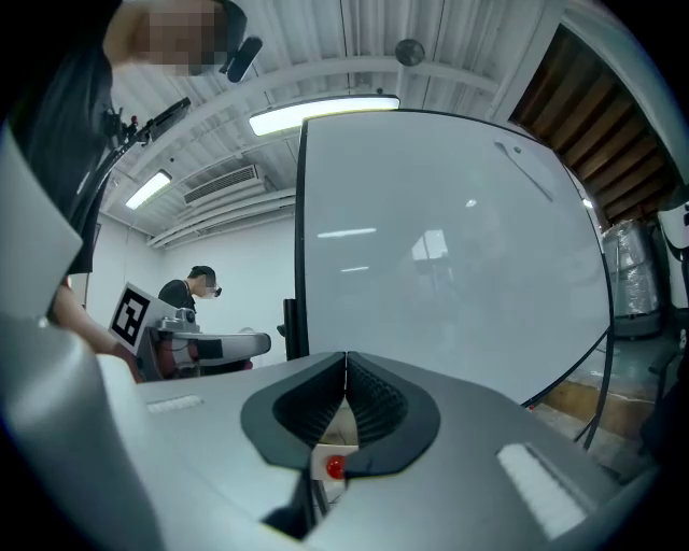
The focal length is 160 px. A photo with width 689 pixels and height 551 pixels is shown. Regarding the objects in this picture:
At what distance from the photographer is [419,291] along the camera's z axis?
28.3 centimetres

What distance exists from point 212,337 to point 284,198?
246.8 cm

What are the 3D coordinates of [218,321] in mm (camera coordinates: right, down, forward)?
(-2230, 840, 2313)

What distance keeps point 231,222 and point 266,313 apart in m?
1.785

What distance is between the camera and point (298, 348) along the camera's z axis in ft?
0.883

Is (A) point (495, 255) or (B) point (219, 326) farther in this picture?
(B) point (219, 326)

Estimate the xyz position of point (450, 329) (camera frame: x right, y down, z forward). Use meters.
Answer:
(0.194, 0.107, 0.265)

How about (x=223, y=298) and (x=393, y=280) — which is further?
(x=223, y=298)

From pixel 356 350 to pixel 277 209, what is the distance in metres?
2.734

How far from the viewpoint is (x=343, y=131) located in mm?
383

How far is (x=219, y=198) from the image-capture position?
1.964 meters

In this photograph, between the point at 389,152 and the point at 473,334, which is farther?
the point at 389,152

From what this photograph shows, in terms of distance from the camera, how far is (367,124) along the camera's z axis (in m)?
0.387

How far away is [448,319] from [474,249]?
6.26 inches

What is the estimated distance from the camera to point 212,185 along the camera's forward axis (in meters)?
1.717

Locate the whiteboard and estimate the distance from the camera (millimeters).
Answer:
(452,279), 282 millimeters

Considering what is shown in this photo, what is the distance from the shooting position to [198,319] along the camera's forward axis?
2.340 m

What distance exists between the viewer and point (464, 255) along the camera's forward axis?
28.9cm
